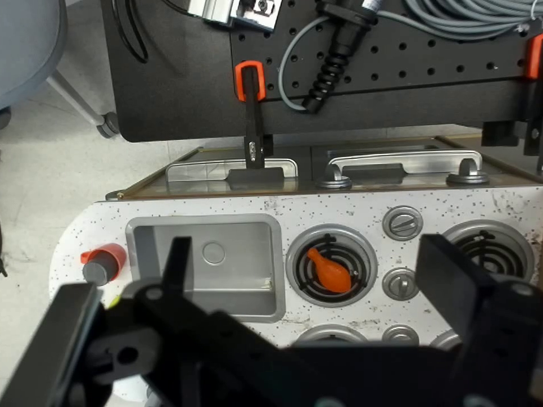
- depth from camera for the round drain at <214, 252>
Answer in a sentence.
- The round drain at <214, 252> lies at roughly 72.2 centimetres from the camera.
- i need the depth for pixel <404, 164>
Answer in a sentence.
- Pixel <404, 164> lies at roughly 70.8 centimetres from the camera.
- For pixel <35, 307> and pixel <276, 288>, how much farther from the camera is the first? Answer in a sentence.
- Pixel <35, 307> is farther from the camera than pixel <276, 288> by 71.9 centimetres.
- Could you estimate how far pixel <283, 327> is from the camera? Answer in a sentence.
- Relative to the camera, pixel <283, 327> sits at a depth of 66.9 centimetres.
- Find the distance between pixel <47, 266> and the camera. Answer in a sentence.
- From where the picture was taken, pixel <47, 266> is about 131.6 centimetres away.
